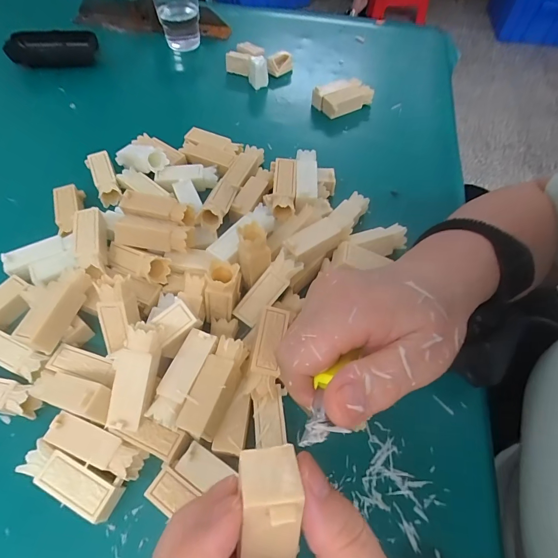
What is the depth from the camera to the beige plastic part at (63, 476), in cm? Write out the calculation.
Edges: (26, 455), (115, 507)
Actual size across the line of sight ~ 6.4 cm
Size in pixels = sqrt((115 - 26)**2 + (507 - 455)**2) = 103 px
Focal length ~ 350 px
Depth = focal length * actual size / size in pixels = 350 * 6.4 / 103 = 21.7 cm
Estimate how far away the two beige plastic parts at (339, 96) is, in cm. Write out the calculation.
Edges: (312, 106), (371, 88)
Actual size across the line of sight ~ 7.5 cm
Size in pixels = sqrt((371 - 312)**2 + (106 - 88)**2) = 62 px
Depth = focal length * actual size / size in pixels = 350 * 7.5 / 62 = 42.3 cm
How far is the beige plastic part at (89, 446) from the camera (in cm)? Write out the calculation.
Edges: (50, 424), (141, 469)
Actual size across the line of sight ~ 6.5 cm
Size in pixels = sqrt((141 - 50)**2 + (469 - 424)**2) = 102 px
Depth = focal length * actual size / size in pixels = 350 * 6.5 / 102 = 22.3 cm
